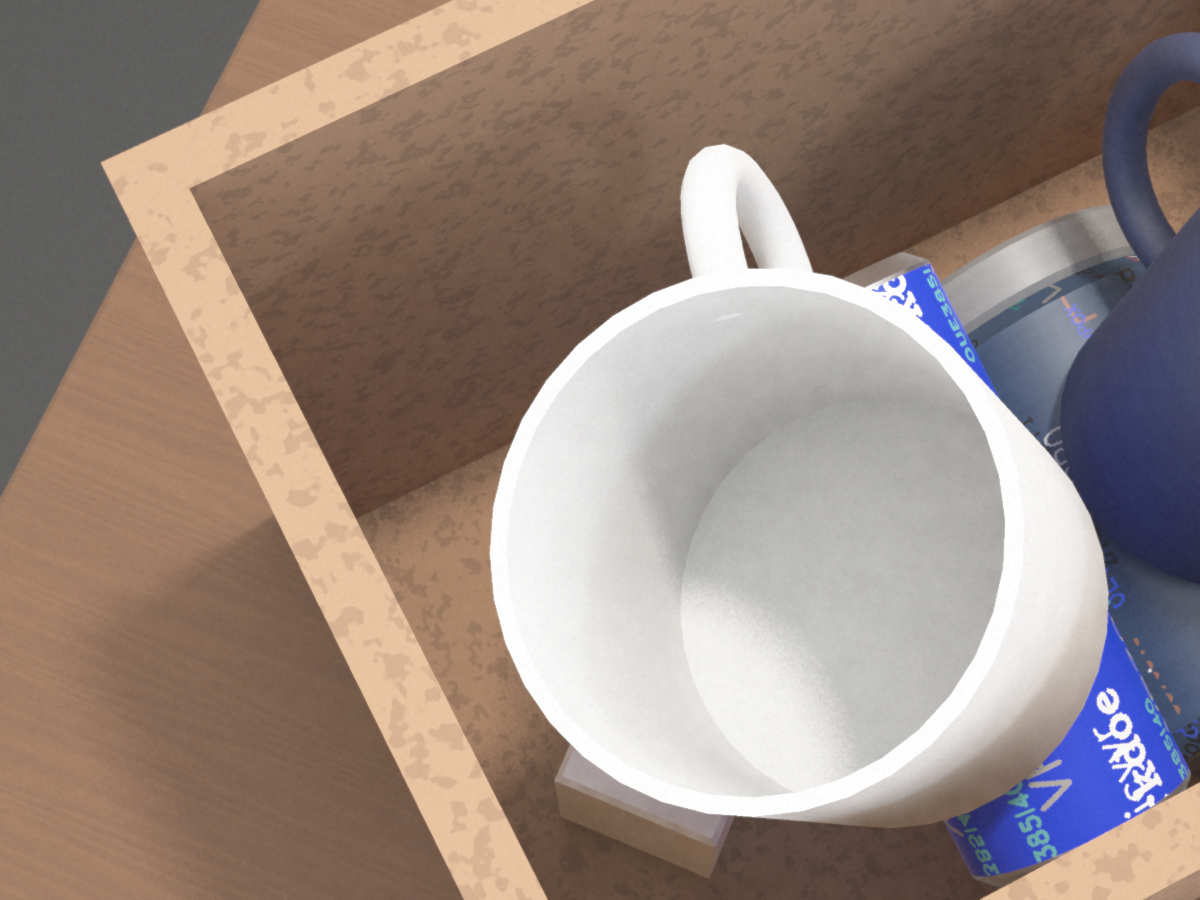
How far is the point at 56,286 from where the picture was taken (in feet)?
4.797

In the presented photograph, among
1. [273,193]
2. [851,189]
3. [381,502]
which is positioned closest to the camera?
[273,193]

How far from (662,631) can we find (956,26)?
0.155 m

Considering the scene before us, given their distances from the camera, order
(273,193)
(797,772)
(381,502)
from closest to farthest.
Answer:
1. (273,193)
2. (797,772)
3. (381,502)

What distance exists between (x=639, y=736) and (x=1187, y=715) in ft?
0.534

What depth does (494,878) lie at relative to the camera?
395mm

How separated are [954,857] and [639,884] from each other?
0.080 m

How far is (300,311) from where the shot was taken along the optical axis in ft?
1.660

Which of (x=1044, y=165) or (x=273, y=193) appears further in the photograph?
(x=1044, y=165)

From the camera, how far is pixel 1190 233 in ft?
1.587

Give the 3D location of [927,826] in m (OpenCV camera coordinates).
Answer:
(0.083, 0.096, 0.614)

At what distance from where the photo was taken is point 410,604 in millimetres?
634

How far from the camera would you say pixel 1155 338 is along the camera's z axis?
1.618 ft

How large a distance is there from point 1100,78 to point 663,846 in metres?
0.224

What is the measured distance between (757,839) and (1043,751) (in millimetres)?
152

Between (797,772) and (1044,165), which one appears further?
(1044,165)

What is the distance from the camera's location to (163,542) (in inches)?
25.34

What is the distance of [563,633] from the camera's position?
433 millimetres

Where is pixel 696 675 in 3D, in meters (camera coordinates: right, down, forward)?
(0.020, 0.047, 0.505)

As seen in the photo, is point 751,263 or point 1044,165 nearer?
point 751,263

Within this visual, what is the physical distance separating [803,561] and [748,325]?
0.083m

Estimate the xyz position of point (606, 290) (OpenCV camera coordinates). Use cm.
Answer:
(0.2, -3.8, 58.1)

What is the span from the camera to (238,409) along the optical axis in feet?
1.383
